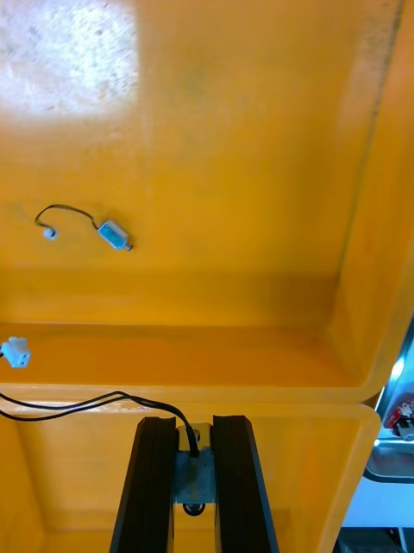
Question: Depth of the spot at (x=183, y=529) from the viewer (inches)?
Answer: It's about 16.5 inches away.

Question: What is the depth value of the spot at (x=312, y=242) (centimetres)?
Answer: Depth: 26.2 centimetres.

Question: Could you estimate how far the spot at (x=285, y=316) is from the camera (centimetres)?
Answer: 29.0 centimetres or so.

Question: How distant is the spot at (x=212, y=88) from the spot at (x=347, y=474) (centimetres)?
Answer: Best guess: 31.6 centimetres.

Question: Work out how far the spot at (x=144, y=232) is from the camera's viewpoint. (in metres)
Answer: Its depth is about 0.256 metres.

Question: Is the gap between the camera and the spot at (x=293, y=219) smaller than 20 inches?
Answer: yes

